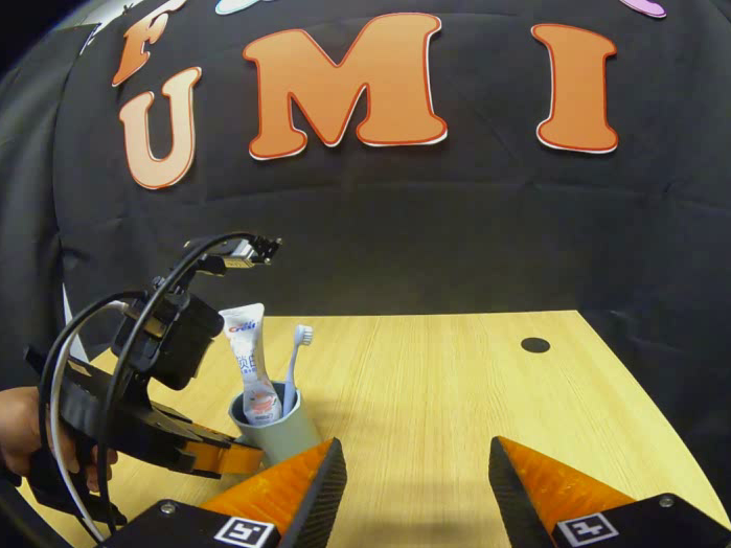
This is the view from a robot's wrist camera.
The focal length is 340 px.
Q: depth of pixel x=428, y=458
A: 12.5 inches.
Q: need distance pixel x=645, y=185 to pixel x=333, y=221
A: 24.3 inches.
Q: depth check: pixel x=342, y=377 beyond pixel x=424, y=454? True or false?
A: True.
Q: How far back from the lens is pixel x=360, y=252?
A: 26.2 inches.
